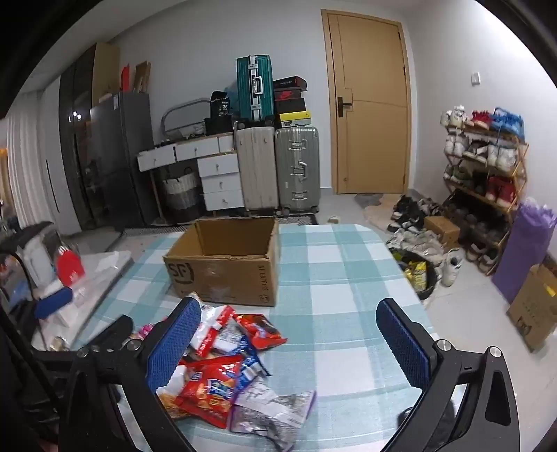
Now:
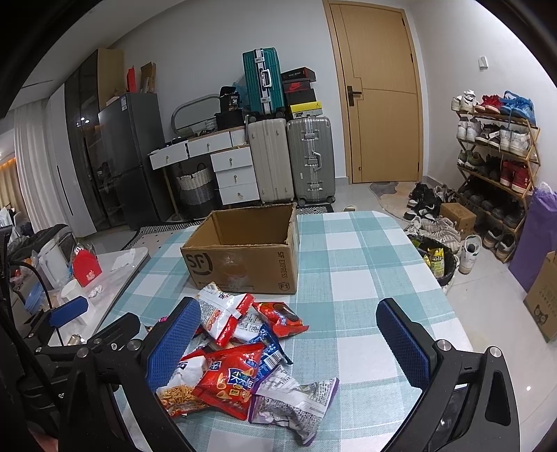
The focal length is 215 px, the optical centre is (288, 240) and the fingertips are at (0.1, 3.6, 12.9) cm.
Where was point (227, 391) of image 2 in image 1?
[207, 401]
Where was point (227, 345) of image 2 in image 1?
[207, 356]
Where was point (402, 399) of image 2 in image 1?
[379, 411]
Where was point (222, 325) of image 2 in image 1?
[203, 335]
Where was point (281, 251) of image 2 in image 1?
[261, 265]
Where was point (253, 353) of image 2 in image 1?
[233, 364]
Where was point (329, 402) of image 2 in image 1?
[307, 414]
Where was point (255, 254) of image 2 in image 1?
[236, 266]
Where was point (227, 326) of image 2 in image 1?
[208, 336]
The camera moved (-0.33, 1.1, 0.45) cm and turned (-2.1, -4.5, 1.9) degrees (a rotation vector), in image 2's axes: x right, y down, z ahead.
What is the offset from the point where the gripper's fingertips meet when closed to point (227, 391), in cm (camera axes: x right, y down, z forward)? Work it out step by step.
Same point in image 1: (207, 401)
Lens distortion: too large to triangulate
Estimated depth ≈ 19.6 cm
Right of the camera ≈ -7.1 cm
Down from the camera ≈ 17.7 cm
From the fingertips = (right, down, depth) - fingertips = (-7.1, 17.7, 19.6) - (0.1, 3.6, 12.9) = (-7.2, 14.1, 6.7) cm
Between the fingers? no
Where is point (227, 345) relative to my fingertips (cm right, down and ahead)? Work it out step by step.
Same point in image 1: (207, 356)
Lens distortion: too large to triangulate
Estimated depth ≈ 28.0 cm
Right of the camera ≈ -9.0 cm
Down from the camera ≈ 15.6 cm
From the fingertips = (right, down, depth) - fingertips = (-9.0, 15.6, 28.0) - (0.1, 3.6, 12.9) = (-9.1, 12.0, 15.1) cm
Between the fingers? no
